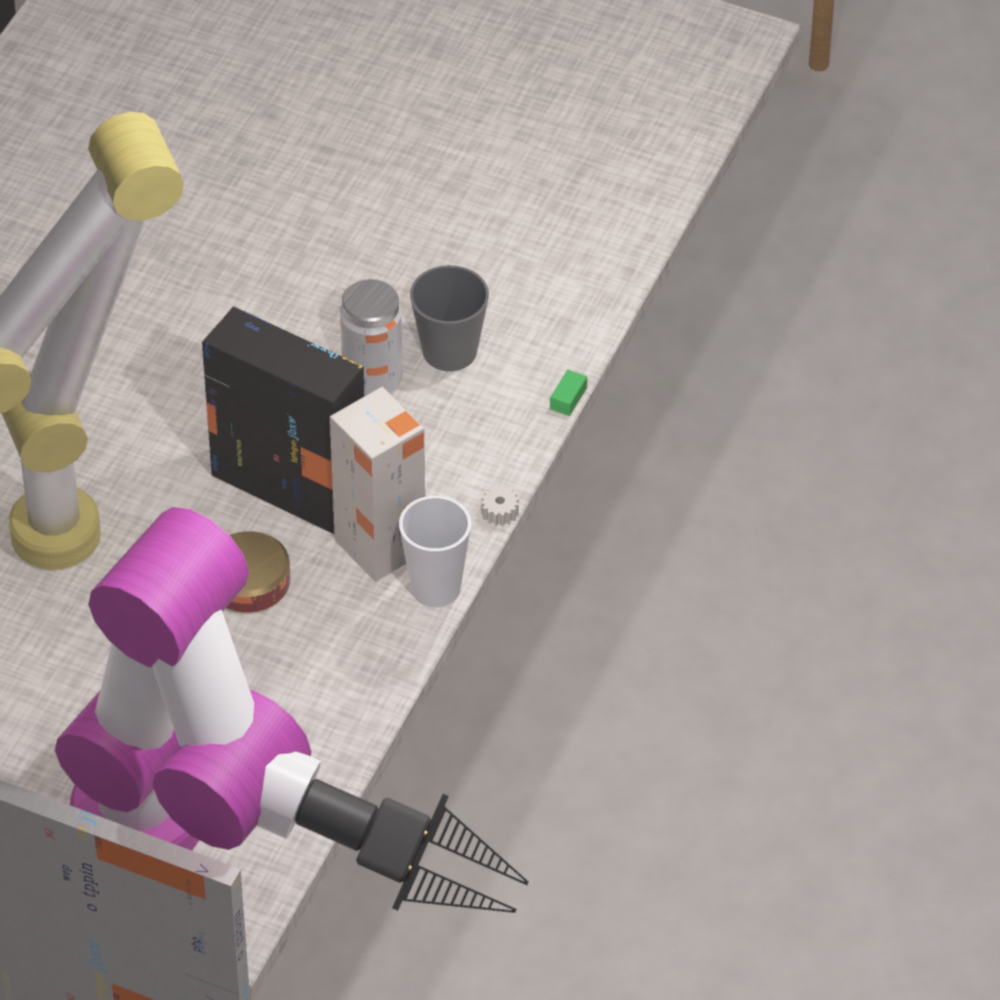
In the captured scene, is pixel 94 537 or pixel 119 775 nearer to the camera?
pixel 119 775

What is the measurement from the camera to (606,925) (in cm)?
498.4

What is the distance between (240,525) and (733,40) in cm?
88.5

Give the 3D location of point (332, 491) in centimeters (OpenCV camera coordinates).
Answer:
(-16.9, -0.9, 435.5)

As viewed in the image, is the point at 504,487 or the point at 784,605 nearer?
the point at 504,487

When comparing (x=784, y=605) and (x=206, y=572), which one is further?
(x=784, y=605)

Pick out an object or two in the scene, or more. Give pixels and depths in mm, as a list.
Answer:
- cup [449,315]: 4571 mm
- block [568,392]: 4507 mm

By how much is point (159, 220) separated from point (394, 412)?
55.2 centimetres

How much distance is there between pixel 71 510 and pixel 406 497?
0.34 meters

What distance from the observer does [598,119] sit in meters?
4.79

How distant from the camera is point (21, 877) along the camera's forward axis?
13.132 ft

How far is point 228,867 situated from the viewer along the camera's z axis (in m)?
3.87

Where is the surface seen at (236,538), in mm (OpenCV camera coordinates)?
(-266, 39, 4360)

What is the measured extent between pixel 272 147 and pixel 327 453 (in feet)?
1.87

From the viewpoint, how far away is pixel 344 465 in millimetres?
4286

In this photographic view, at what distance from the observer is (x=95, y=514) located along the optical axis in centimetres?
438.0

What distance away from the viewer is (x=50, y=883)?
3.99 metres

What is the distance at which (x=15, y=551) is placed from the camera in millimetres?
4386
